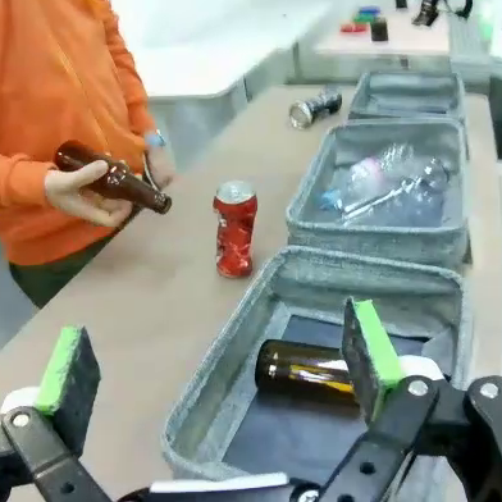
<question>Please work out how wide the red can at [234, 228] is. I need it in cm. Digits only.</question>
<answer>4.5</answer>
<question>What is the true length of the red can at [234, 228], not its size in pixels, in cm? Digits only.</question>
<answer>13.0</answer>
